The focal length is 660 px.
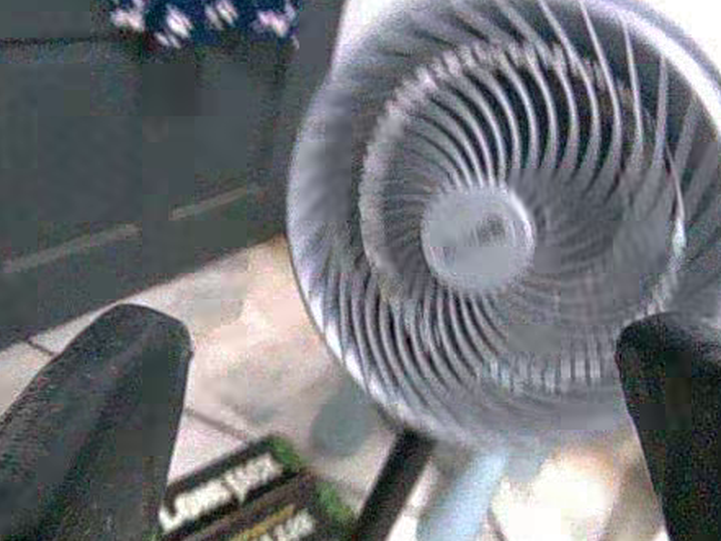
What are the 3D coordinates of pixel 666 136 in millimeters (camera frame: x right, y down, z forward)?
(146, -64, 321)

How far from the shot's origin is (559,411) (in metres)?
0.361

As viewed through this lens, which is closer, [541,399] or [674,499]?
[674,499]

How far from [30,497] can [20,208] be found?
3.240 feet

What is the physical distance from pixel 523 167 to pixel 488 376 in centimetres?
12.1

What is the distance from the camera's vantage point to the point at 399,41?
0.353 m

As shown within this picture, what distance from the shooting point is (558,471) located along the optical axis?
43.01 inches

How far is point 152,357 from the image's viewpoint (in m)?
0.085

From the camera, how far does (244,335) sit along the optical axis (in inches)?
46.04

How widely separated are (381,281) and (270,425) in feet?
2.156

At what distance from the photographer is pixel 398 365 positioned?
16.06 inches

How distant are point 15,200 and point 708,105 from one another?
886mm

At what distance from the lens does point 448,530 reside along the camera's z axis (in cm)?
90.0

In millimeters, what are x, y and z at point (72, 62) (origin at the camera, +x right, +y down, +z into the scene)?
(-385, -277, 889)

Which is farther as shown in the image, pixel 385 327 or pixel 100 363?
pixel 385 327

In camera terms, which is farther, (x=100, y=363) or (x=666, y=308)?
(x=666, y=308)

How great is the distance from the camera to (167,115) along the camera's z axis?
104.6 cm
